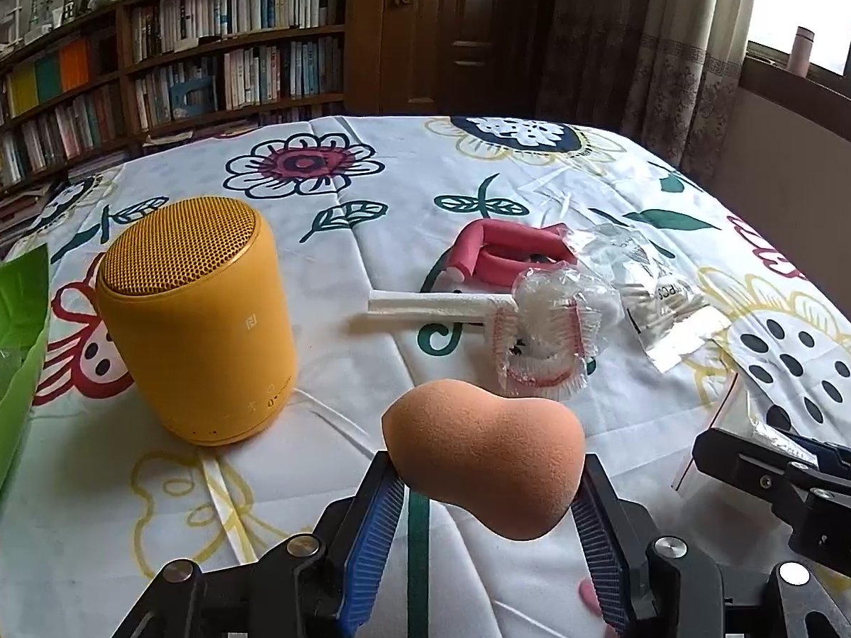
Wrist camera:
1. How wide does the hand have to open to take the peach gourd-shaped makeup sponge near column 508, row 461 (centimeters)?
Approx. 3.0 centimeters.
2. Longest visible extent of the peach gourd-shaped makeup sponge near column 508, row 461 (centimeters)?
Approx. 4.8 centimeters.
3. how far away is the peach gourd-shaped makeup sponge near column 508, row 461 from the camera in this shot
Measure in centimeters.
Approx. 9.5 centimeters.
